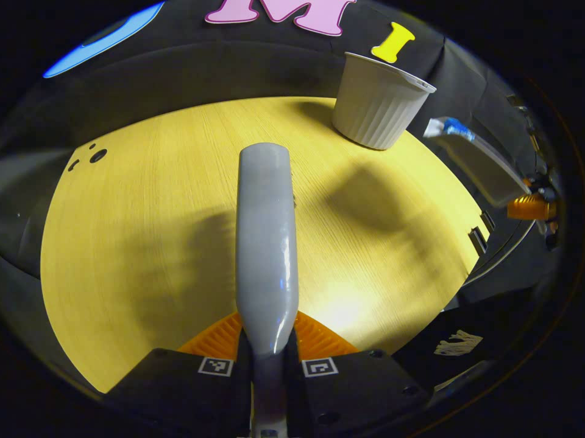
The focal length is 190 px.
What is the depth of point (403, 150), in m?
0.419
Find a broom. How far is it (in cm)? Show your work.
Pixel: (265, 243)
Edges: (236, 290), (298, 290)
Size in the image = 298 - 236 = 62 px
Physical size ≈ 3.6 cm
Depth = focal length × physical size / size in the image = 190 × 3.6 / 62 = 11.0 cm
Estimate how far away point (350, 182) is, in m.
0.323
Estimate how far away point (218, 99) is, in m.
0.412
